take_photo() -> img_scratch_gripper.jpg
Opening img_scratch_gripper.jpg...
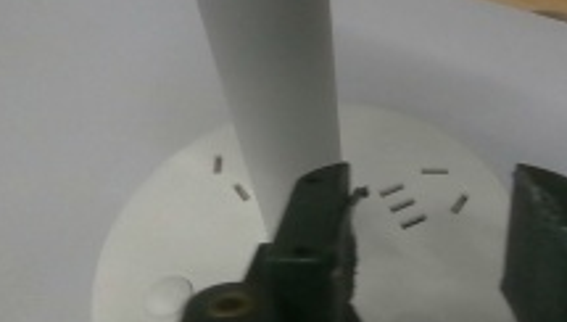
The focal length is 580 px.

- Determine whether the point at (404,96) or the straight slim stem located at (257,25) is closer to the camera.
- the straight slim stem located at (257,25)
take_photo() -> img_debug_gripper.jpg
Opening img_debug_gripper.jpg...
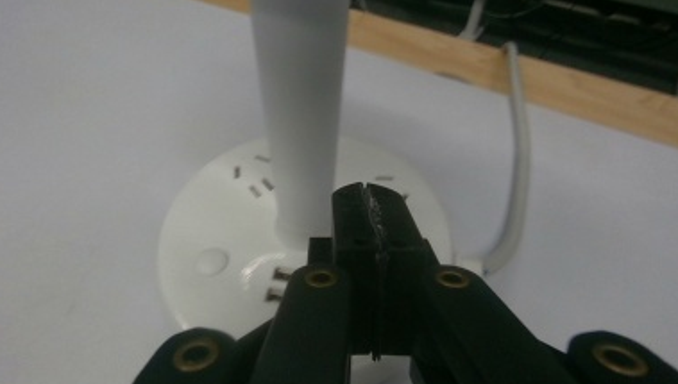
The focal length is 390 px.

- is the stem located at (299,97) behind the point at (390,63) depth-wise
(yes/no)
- no
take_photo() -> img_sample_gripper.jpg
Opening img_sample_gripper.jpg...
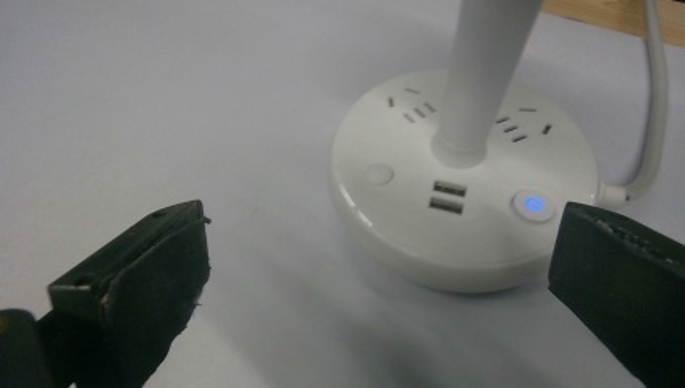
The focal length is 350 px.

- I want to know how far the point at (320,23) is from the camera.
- 27.3 cm
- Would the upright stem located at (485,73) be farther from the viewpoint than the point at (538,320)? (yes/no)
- no
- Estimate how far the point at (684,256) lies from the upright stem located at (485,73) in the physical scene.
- 7.5 cm
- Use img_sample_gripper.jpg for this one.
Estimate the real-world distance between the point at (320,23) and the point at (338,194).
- 18.0 cm
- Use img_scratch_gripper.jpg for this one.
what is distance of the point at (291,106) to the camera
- 11.0 cm
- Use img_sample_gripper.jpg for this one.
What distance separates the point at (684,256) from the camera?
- 6.2 cm
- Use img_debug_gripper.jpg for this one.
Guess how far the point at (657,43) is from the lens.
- 140.4 cm
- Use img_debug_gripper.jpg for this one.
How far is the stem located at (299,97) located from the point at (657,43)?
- 179.2 cm
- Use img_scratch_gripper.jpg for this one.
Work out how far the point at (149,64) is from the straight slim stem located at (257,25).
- 18.4 cm
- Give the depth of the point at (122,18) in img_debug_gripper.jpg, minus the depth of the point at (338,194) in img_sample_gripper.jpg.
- 16.3 cm
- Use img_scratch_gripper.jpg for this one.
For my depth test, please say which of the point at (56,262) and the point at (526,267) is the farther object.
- the point at (56,262)
